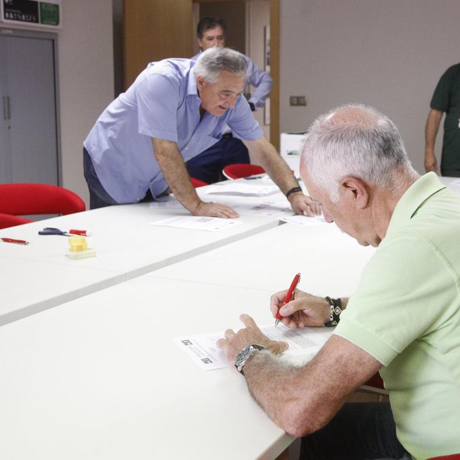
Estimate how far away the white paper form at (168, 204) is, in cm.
340.8
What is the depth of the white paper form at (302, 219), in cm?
315.2
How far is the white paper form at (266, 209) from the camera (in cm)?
341.0
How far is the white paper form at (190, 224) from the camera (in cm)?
292.8
